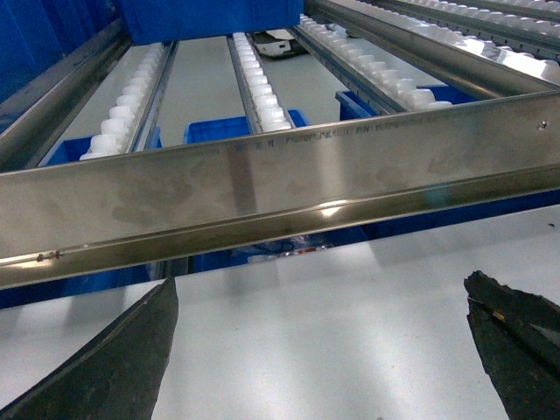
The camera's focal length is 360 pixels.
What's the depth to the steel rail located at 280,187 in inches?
The camera sees the steel rail located at 280,187 at a depth of 10.4 in.

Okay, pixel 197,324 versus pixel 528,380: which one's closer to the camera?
Pixel 197,324 and pixel 528,380 differ in depth, and the closer of them is pixel 528,380.

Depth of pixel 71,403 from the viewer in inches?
Along the camera's viewing axis, pixel 71,403 is 2.5 in out.

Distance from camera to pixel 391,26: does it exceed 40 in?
Nope.

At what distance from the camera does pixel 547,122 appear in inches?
The depth of pixel 547,122 is 10.8 in.

